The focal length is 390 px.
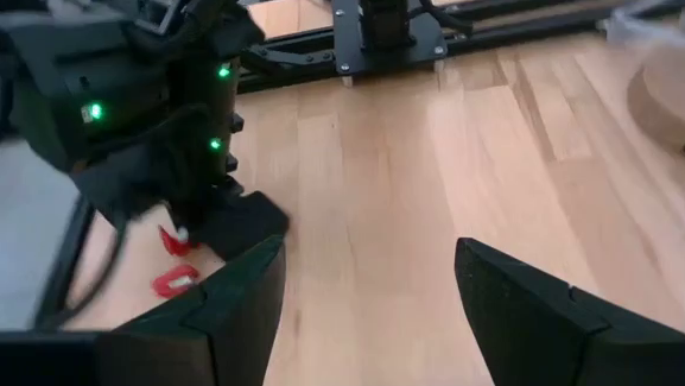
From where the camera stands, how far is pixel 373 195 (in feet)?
1.227

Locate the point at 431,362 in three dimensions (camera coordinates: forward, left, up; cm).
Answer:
(29.0, -6.7, -12.7)

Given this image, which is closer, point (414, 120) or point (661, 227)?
point (661, 227)

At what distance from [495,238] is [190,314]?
1.021ft

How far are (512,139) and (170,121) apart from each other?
12.16 inches

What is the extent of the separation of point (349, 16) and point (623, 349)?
0.491 m

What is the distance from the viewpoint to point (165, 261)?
0.374 metres

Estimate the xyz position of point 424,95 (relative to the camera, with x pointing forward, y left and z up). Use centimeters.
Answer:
(42.9, -9.1, 10.8)

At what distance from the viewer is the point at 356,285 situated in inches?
13.01

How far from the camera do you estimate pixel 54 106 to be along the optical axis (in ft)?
0.582

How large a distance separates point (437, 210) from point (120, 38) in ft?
0.897

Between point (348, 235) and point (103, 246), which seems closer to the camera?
point (348, 235)

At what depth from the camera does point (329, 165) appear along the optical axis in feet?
1.314

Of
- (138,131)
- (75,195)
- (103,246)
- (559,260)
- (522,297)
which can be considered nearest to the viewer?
(522,297)

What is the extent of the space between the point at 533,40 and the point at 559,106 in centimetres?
10.0

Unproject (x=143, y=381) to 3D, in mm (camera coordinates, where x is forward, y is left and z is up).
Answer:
(41, 22, -20)

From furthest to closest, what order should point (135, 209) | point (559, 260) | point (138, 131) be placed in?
point (559, 260)
point (135, 209)
point (138, 131)

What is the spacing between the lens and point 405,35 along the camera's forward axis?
428mm

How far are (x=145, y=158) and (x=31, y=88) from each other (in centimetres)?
8.5

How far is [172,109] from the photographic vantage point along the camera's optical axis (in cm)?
24.0

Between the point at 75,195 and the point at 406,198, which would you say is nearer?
the point at 406,198

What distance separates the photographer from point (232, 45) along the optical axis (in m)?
0.243

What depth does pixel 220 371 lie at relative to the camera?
0.204 feet
